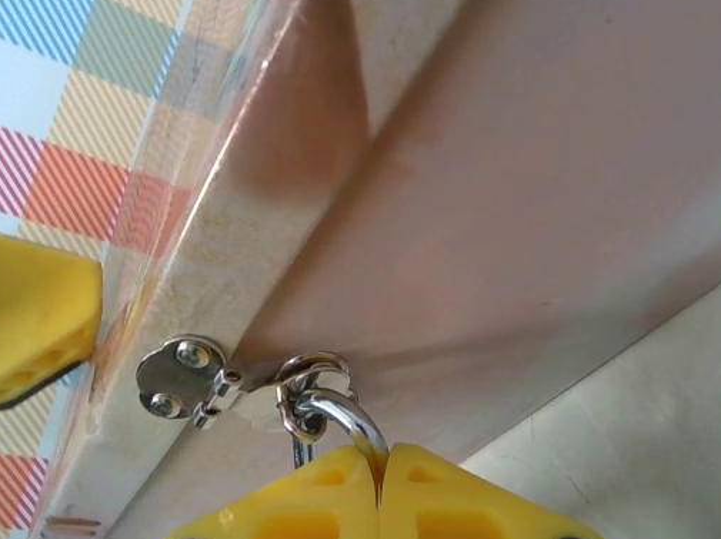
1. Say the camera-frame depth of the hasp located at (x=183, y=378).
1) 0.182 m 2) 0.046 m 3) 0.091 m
3)
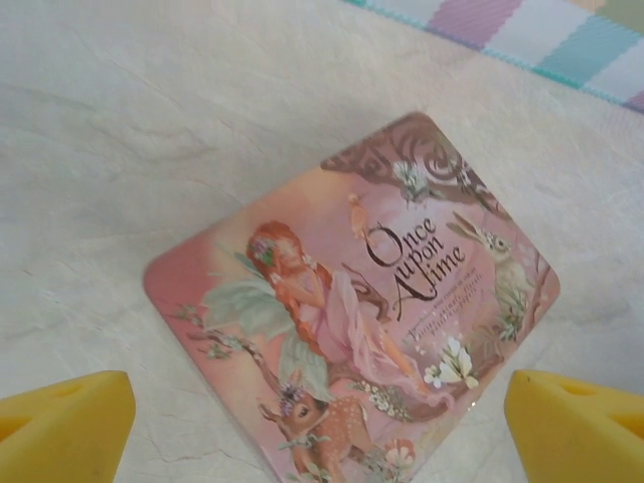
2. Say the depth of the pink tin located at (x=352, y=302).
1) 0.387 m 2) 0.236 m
2)
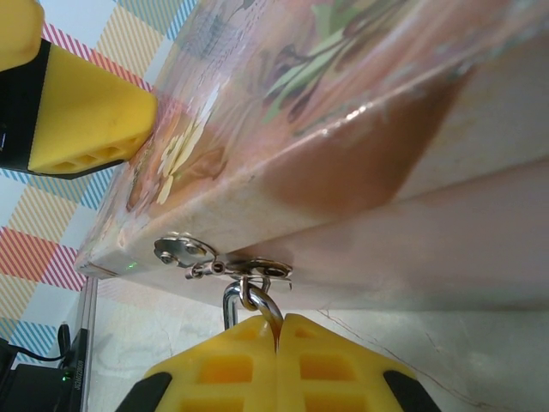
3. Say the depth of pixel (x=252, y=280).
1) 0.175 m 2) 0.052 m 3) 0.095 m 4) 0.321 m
3)
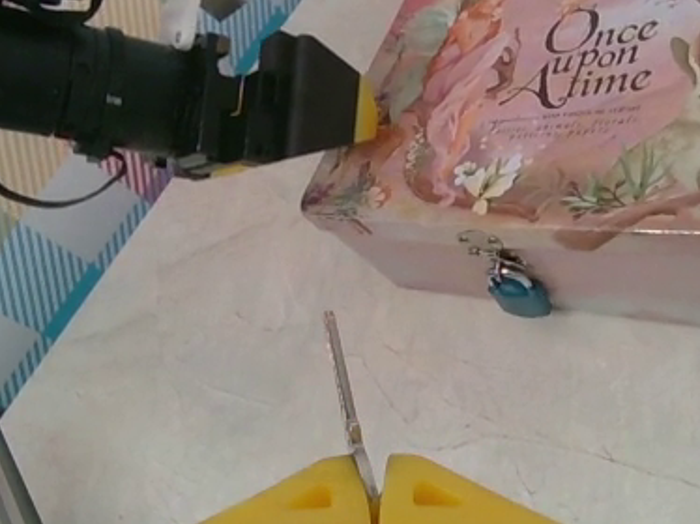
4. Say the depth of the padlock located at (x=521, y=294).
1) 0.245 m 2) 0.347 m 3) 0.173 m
2)
